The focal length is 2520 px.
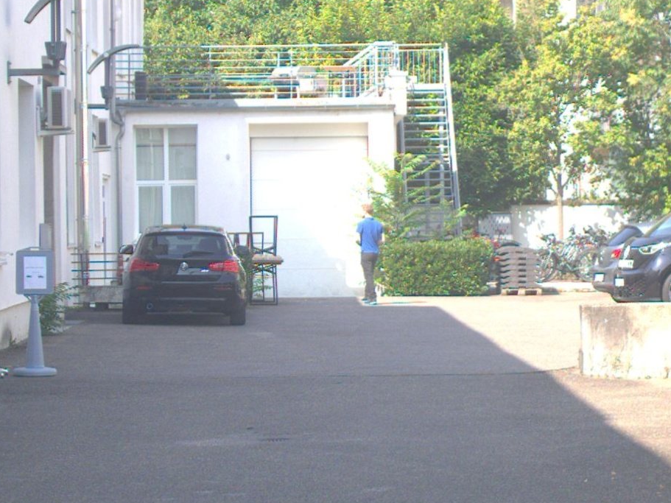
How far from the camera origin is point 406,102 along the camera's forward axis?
51298mm

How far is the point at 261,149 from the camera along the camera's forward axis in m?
51.6

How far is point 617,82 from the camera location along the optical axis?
193 ft

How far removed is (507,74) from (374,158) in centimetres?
1133

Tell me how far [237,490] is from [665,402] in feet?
22.0

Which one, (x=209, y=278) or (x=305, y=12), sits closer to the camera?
(x=209, y=278)

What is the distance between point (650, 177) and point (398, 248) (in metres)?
16.4

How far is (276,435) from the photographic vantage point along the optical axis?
727 inches

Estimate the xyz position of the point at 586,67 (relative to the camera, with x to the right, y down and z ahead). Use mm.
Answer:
(5691, -4153, 57413)

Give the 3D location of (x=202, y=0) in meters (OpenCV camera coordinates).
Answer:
(-4.15, -7.79, 78.72)

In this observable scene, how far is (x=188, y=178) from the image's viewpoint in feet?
171

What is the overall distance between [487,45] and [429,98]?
39.2 feet

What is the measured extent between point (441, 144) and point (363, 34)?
7.25 meters

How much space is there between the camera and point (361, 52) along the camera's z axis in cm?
6421

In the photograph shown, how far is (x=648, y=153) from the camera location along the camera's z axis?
61675 mm

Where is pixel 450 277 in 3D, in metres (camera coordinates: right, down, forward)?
(2.26, 0.51, 49.55)

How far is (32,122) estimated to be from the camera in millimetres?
29033

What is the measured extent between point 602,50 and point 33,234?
30.3 meters

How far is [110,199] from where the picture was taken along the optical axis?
42.7 m
